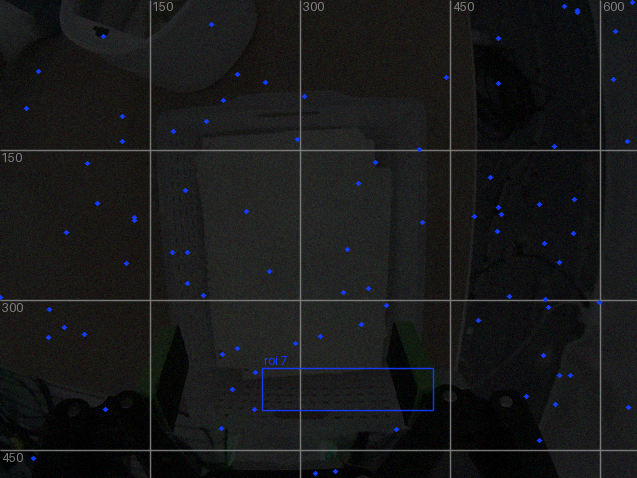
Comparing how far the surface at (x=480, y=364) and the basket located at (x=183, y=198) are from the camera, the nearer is the basket located at (x=183, y=198).
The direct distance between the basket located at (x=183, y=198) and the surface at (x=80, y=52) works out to 25 cm.
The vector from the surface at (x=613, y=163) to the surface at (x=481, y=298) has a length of 79 cm.
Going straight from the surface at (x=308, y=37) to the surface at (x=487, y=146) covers 109 cm.
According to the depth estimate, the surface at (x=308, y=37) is 32 cm from the camera.
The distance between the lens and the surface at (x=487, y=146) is 119 cm.
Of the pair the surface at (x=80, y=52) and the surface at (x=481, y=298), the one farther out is the surface at (x=481, y=298).
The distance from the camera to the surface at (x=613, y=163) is 108 cm.
